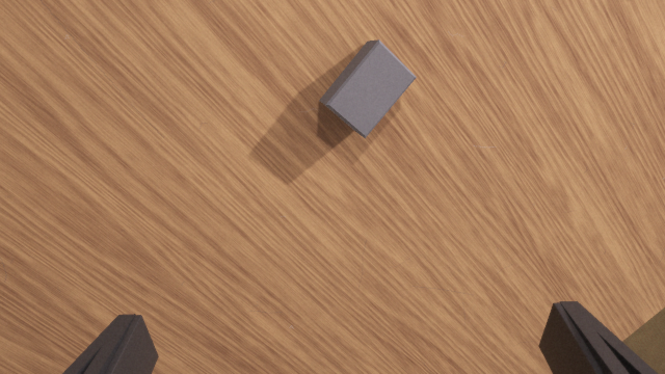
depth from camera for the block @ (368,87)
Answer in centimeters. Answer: 18.2 centimeters
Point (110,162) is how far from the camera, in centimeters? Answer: 19.1 centimeters
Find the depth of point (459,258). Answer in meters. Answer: 0.244 meters
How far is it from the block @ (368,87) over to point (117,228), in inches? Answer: 5.5 inches
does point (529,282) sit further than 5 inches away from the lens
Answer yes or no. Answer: yes
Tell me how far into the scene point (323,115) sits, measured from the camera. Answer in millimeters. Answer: 203 millimeters
